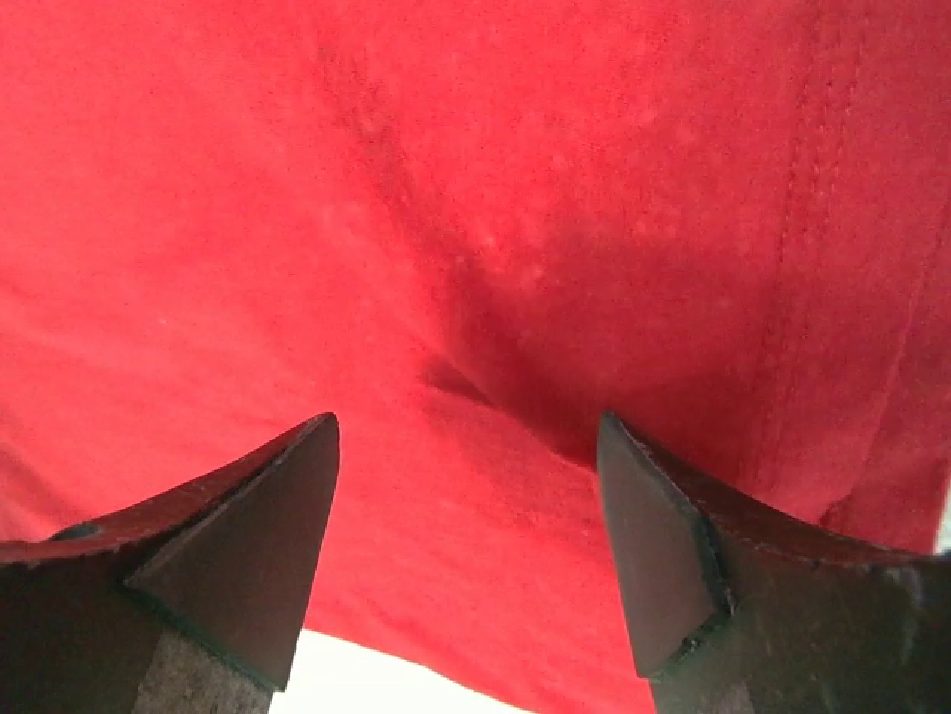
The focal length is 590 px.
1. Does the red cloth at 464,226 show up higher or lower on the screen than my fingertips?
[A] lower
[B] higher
[B] higher
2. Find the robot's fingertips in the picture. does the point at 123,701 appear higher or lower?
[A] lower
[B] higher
[A] lower
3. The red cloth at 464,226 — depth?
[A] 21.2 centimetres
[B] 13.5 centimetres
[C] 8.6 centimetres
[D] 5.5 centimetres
[B] 13.5 centimetres
